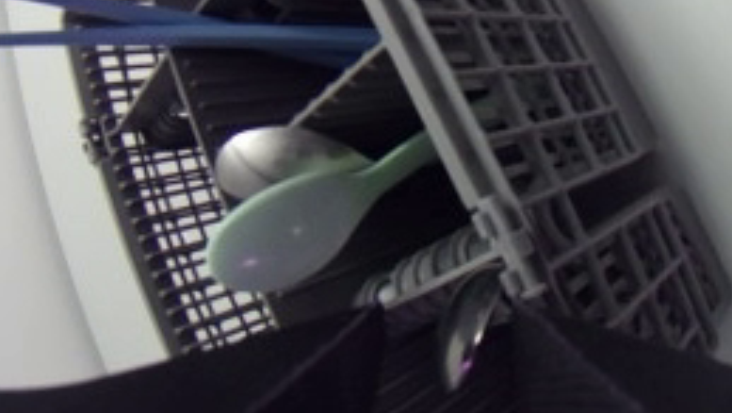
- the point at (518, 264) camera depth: 113 mm
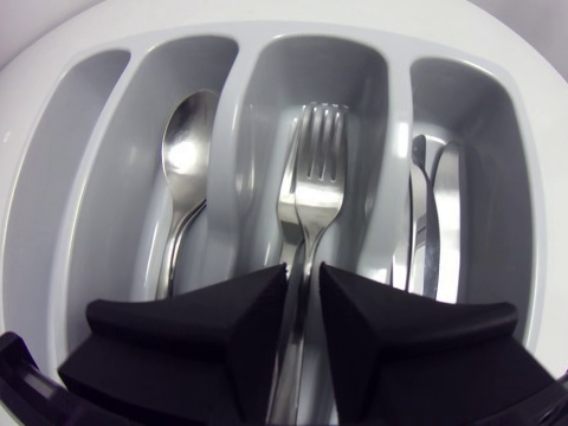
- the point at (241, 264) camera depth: 118 mm
